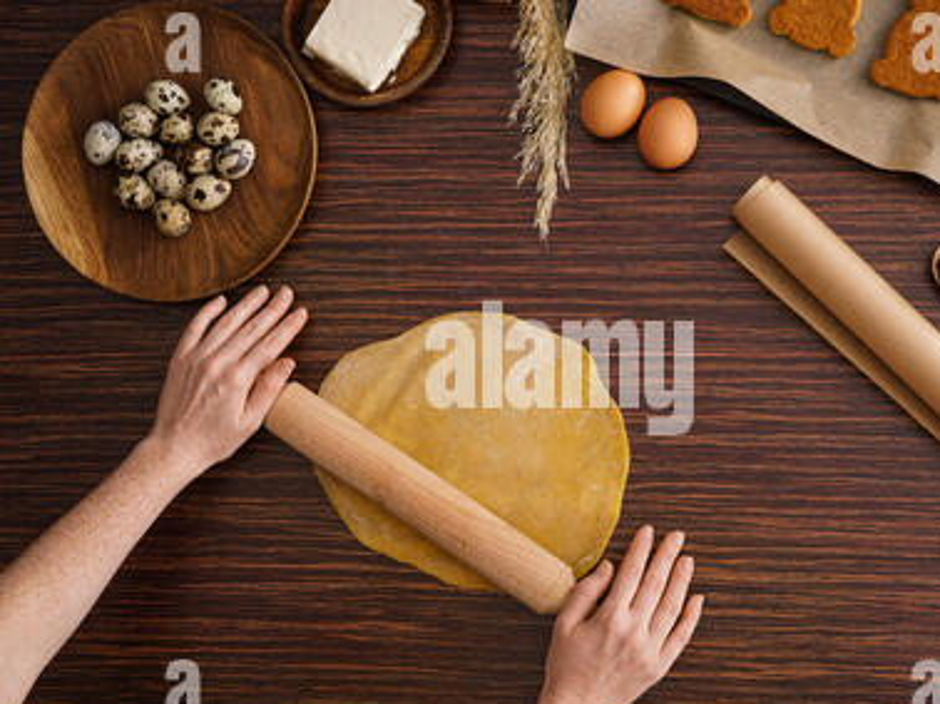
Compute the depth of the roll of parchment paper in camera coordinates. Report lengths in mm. 884
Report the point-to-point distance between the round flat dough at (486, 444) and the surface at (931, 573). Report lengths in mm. 372
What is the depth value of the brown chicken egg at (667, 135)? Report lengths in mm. 911
